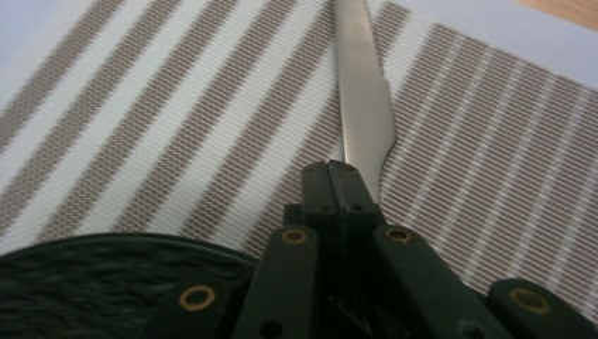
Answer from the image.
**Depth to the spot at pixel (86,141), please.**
It's about 120 millimetres away.

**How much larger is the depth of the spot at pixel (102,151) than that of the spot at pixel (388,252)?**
My estimate is 54 millimetres.

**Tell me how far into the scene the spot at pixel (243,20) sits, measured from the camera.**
About 131 millimetres.

